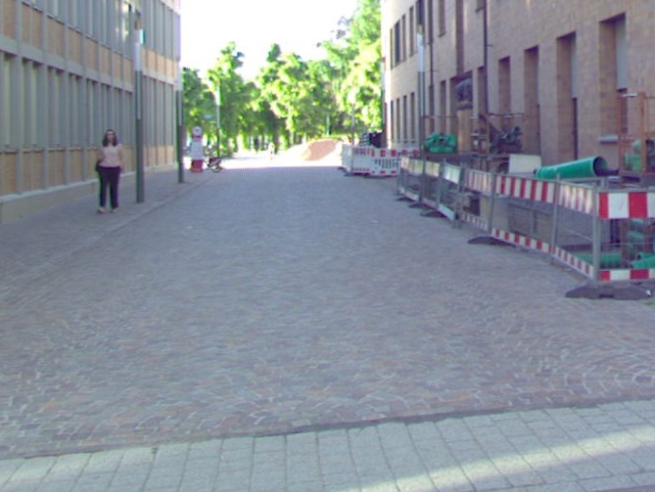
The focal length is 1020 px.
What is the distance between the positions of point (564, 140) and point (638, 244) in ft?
33.5

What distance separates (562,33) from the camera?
786 inches

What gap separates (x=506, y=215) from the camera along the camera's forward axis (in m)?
15.8

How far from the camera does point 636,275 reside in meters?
9.68

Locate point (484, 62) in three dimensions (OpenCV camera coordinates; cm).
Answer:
(442, -501, 2838)

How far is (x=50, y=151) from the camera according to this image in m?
27.2

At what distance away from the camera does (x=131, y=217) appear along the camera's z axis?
23.7 m

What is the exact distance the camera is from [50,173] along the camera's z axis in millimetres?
27011

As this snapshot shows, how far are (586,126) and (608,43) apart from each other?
1.74 metres

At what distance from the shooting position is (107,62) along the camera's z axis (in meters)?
35.1

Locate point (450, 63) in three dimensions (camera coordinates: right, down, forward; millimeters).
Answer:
(4148, -5939, 34138)

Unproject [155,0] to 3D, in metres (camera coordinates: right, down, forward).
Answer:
(-8.12, -11.55, 50.88)

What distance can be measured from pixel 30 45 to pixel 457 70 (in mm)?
13823

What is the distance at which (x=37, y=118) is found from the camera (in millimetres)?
25844

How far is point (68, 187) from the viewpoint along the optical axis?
95.9 ft
